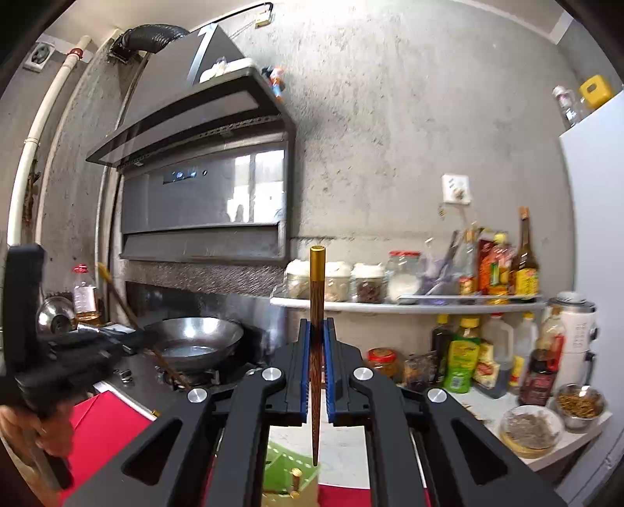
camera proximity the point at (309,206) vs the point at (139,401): the point at (139,401)
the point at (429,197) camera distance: 64 centimetres
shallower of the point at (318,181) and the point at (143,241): the point at (318,181)
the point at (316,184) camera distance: 72 centimetres
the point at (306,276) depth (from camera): 64 centimetres
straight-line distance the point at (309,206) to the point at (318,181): 9 centimetres
